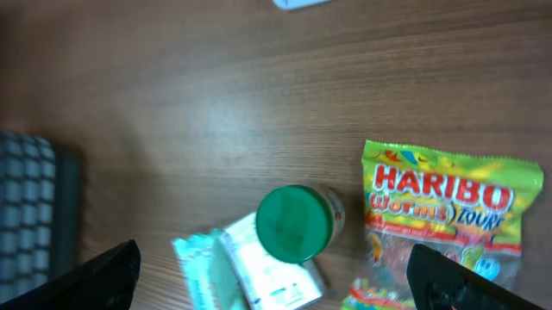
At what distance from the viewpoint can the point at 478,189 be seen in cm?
23.5

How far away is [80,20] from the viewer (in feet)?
1.75

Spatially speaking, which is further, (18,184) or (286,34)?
(18,184)

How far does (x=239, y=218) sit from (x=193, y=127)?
0.14 meters

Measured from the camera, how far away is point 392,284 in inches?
9.78

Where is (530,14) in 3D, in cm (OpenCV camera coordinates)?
(23.2, -12.7, 25.1)

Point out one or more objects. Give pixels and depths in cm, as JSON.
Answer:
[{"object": "green-lidded jar", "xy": [293, 225], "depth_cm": 23.6}]

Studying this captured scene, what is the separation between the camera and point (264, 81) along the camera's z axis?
0.36 meters

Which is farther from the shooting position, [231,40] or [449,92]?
[231,40]

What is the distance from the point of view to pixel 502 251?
235 mm

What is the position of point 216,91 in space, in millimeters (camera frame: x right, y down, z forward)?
(-79, -86, 386)

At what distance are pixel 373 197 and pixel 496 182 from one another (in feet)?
0.33

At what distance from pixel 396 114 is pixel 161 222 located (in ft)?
1.12

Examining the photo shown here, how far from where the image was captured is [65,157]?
1.575 ft

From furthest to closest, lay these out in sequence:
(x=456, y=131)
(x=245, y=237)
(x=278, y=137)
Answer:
(x=278, y=137)
(x=245, y=237)
(x=456, y=131)

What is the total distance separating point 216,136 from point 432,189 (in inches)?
10.30

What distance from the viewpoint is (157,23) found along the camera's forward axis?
447 millimetres

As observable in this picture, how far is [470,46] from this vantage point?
26.7 centimetres
